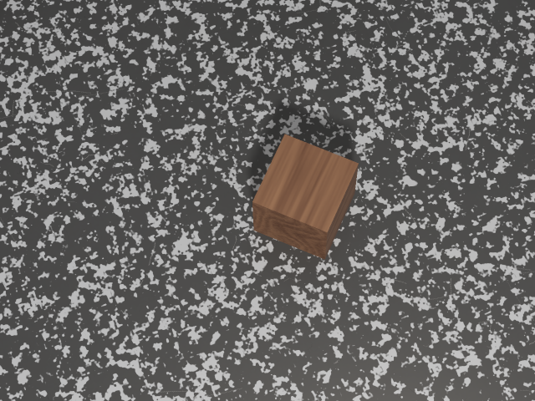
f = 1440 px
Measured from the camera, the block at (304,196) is 0.810 meters away.
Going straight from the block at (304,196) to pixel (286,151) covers 0.030 meters.
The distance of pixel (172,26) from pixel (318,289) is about 0.195 meters.
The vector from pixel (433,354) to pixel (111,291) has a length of 0.190 meters.
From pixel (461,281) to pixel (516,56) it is 0.152 meters.
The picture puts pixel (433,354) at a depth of 0.823 meters.
